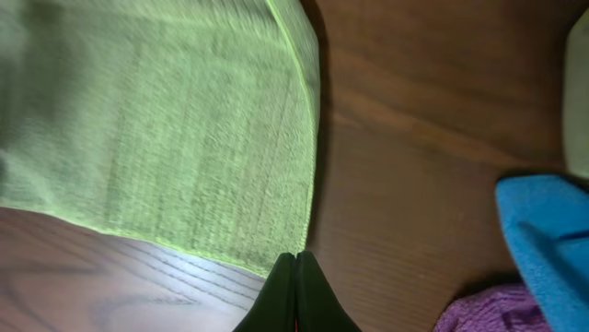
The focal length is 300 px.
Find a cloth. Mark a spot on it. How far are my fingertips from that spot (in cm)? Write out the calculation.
Where the fingertips would meet: at (291, 274), depth ≈ 9.5 cm
Cloth: at (543, 202), depth ≈ 20.5 cm
Forward = object depth − fingertip depth = 20.5 − 9.5 = 11.0 cm
Right of the fingertips ≈ 17.4 cm
Down from the fingertips ≈ -0.9 cm
Straight-line distance = √(forward² + right² + down²) = √(11.0² + 17.4² + (-0.9)²) = 20.6 cm
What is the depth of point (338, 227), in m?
0.23
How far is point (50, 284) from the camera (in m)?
0.26
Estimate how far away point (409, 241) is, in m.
0.23
